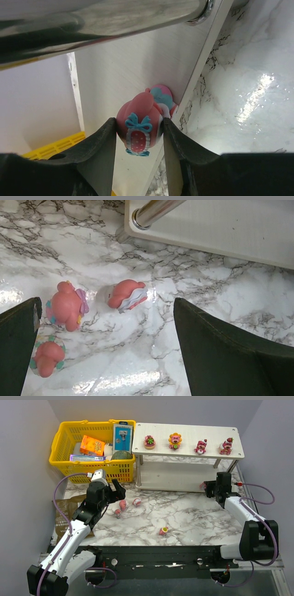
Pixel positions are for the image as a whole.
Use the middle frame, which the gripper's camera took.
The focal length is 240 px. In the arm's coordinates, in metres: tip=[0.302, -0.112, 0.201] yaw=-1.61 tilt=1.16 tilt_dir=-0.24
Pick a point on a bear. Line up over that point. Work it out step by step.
Bear: at (66, 306)
Where the gripper would land: (62, 317)
Error right in the image ~ 0.003 m
Error up in the image ~ 0.011 m
Image right, in the arm's axes = (cos(yaw), sin(yaw)) = (cos(-1.61), sin(-1.61)) = (-0.039, -0.999)
Image up, in the arm's axes = (-sin(yaw), cos(yaw)) = (0.999, -0.039)
Move = error right * image right + error up * image up = 0.003 * (-0.039, -0.999) + 0.011 * (0.999, -0.039) = (0.011, -0.003) m
New position = tip + move = (0.302, -0.112) + (0.011, -0.003) = (0.313, -0.115) m
Length of the move = sqrt(0.011**2 + (-0.003)**2) = 0.011 m
Lined up before moving (within 0.02 m)? 0.011 < 0.02, so yes
